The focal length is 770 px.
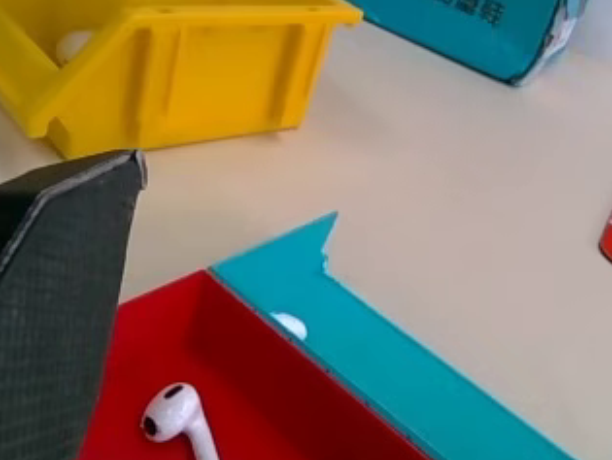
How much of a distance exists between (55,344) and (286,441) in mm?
196

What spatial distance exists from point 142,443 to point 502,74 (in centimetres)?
47.4

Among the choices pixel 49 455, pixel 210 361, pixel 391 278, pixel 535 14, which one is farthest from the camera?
pixel 535 14

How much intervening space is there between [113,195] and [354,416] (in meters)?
0.170

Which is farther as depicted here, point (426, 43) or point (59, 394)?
point (426, 43)

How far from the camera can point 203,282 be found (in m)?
0.276

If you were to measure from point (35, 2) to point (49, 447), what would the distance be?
1.288 ft

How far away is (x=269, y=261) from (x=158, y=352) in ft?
0.186

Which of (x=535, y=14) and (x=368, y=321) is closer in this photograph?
(x=368, y=321)

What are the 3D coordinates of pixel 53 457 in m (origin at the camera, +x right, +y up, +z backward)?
(-0.024, -0.021, -0.076)

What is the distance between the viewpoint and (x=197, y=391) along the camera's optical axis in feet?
0.889

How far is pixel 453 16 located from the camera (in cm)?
62.9

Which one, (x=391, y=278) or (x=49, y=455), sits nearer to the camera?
(x=49, y=455)

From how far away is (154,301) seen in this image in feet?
0.865

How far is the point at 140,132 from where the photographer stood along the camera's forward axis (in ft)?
1.228

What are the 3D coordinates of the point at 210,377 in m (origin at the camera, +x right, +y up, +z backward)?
(-0.033, -0.051, -0.277)

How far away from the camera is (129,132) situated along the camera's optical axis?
0.376 metres

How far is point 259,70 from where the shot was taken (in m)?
0.406

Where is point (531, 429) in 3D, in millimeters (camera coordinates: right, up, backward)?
(86, -76, -292)

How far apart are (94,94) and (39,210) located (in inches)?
11.38

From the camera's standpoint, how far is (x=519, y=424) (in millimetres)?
294

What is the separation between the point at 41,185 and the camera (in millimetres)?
79

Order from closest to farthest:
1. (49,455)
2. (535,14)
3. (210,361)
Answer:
(49,455), (210,361), (535,14)
